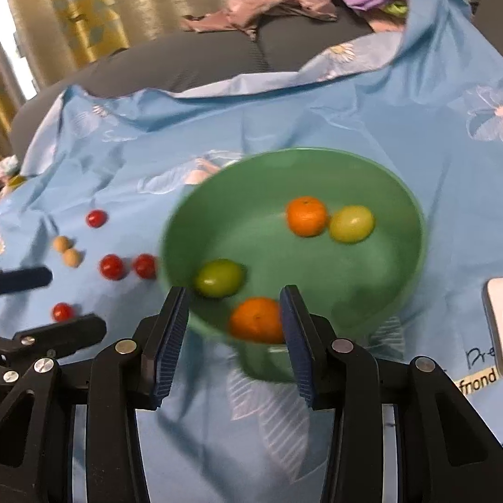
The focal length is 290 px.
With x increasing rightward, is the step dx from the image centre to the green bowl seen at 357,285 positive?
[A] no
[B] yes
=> B
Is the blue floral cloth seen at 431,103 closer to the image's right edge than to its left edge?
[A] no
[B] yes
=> B
